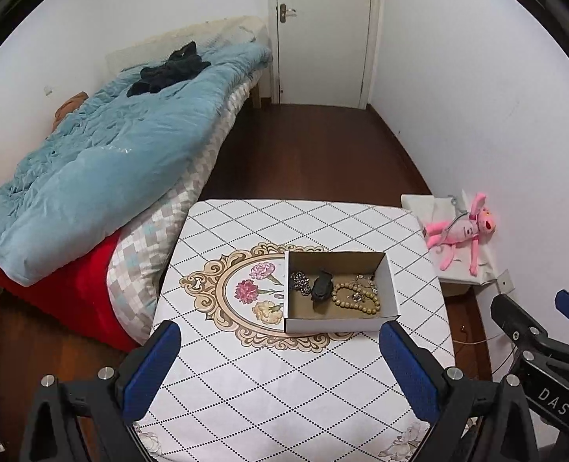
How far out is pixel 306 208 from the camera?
1.796ft

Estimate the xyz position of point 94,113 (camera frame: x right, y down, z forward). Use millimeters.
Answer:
(-1134, -748, 993)

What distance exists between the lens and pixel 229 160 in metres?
1.438

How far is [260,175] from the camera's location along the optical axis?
1.335 m

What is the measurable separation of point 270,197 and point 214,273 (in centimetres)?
82.4

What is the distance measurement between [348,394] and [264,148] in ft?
4.877

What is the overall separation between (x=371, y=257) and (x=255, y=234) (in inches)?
9.34

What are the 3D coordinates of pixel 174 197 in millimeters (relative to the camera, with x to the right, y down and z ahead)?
(-279, -89, 566)

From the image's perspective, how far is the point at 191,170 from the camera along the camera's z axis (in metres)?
0.646

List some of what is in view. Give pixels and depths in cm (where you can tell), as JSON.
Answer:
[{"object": "cardboard box", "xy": [388, 277], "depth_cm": 36.3}, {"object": "beaded bracelet", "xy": [357, 297]}, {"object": "desk", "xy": [276, 397], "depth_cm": 29.6}]

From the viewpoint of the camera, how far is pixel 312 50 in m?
1.643

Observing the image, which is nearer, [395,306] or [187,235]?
[395,306]

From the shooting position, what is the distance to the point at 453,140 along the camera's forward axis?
2.905 feet

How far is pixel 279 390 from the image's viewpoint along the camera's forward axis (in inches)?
11.95

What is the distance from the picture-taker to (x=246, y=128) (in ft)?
5.690

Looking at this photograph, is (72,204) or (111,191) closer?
(72,204)

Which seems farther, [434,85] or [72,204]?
[434,85]

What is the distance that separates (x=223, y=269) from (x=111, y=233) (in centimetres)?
26.3
